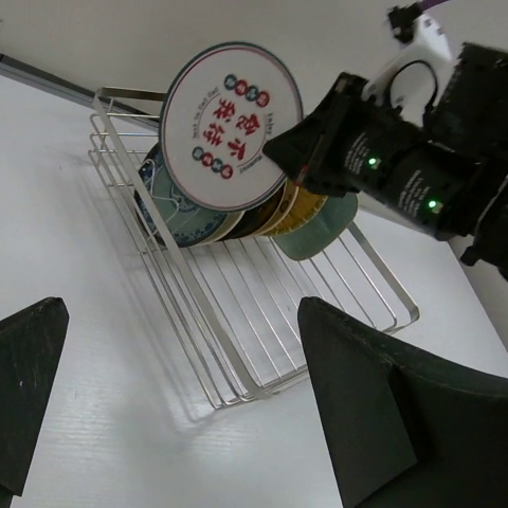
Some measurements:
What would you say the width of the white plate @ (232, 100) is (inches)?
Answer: 4.9 in.
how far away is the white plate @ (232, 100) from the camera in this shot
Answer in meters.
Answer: 0.436 m.
